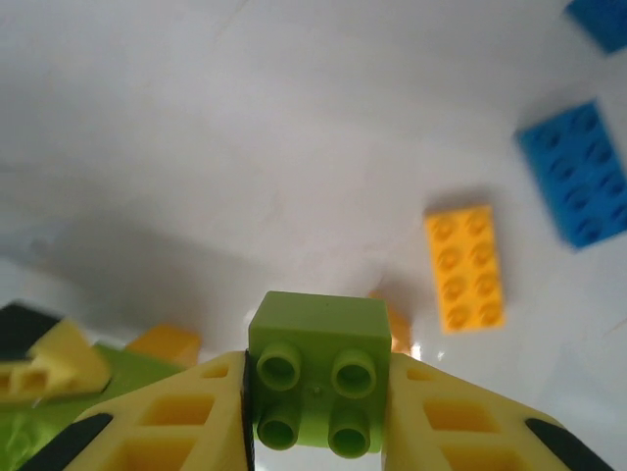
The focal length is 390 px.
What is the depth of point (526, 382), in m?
0.221
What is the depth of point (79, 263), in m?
0.266
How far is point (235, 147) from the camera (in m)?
0.227
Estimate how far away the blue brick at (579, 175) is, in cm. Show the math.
Actual size ≈ 6.2 cm
Opposite edges: (554, 116), (606, 238)
Apparent size = sqrt((606 - 554)^2 + (238 - 116)^2) = 133 px
Depth = focal length * actual size / apparent size = 390 * 6.2 / 133 = 18.2 cm
